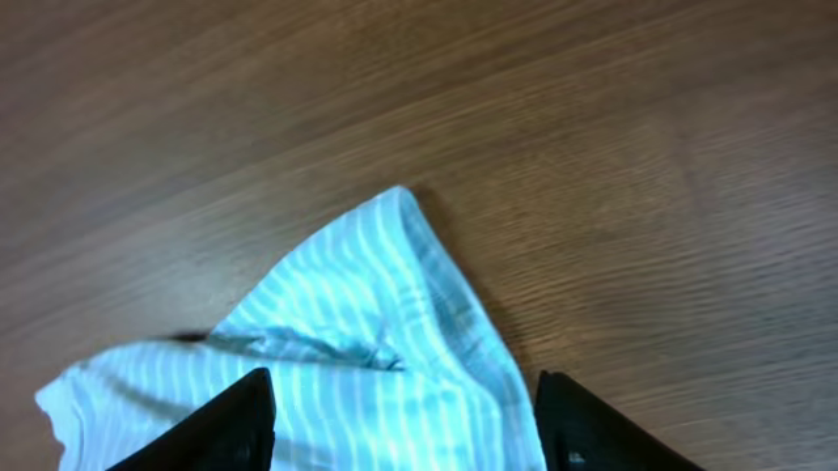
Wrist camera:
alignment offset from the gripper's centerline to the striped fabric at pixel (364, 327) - 2.6 centimeters to the left; 5.9 centimeters down
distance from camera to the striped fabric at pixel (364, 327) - 21.1 centimeters
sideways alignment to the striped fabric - 2.6 centimeters to the left
